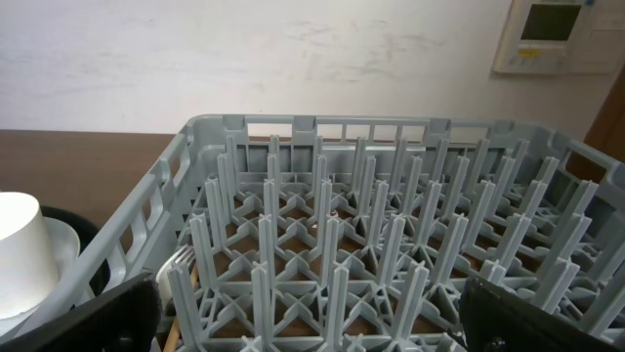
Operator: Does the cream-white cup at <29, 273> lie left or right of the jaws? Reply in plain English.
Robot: Aligning the TCP with the cream-white cup at <29, 273> requires a shift to the left.
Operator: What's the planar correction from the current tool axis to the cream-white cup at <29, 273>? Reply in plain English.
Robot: The in-plane displacement from the gripper axis to the cream-white cup at <29, 273> amounts to 8.8 in left and 4.1 in down.
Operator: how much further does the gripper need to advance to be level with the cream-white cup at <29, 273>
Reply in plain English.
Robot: Measured along the approach axis, the fingertips are short of the cream-white cup at <29, 273> by 4.8 in.
